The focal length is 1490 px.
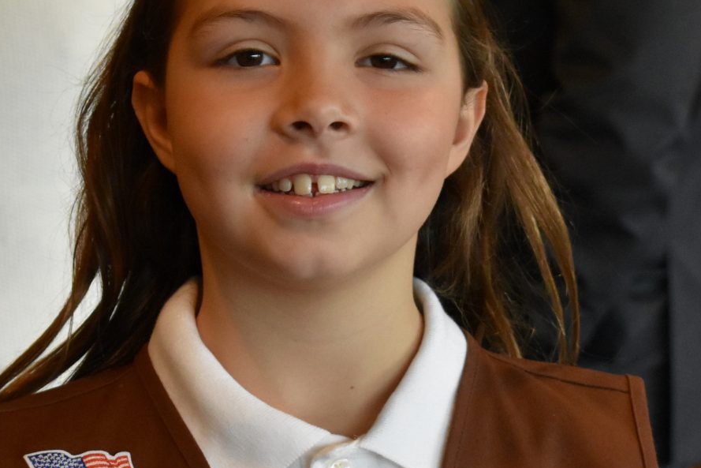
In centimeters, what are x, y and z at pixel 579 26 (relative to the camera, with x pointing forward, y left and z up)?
(150, -23, 20)

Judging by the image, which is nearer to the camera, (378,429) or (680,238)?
(378,429)

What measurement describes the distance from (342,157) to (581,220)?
701 millimetres

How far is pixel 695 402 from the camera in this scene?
1608 millimetres

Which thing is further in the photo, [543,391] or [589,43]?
[589,43]

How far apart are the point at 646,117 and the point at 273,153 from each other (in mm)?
720

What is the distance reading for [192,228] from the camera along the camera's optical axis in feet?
3.44

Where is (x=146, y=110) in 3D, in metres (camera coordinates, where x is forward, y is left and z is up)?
(0.98, 0.13, 0.08)

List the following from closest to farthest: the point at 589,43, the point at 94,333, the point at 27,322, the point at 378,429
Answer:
the point at 378,429, the point at 94,333, the point at 27,322, the point at 589,43

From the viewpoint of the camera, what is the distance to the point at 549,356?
1.47 metres

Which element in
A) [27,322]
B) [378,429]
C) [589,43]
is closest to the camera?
[378,429]

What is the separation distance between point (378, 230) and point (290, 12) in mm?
137

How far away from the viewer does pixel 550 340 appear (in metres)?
1.43

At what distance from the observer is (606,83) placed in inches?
57.7

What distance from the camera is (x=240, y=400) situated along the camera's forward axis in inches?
34.2

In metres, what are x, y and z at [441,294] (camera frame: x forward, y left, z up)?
(1.08, -0.07, -0.04)

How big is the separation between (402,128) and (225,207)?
0.37ft

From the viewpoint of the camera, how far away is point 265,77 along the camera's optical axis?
2.85 feet

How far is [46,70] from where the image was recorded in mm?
1215

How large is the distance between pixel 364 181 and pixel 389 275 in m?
0.08

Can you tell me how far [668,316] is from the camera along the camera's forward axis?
157 cm

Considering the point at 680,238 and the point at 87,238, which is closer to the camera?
the point at 87,238

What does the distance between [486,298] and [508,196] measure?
0.08 m
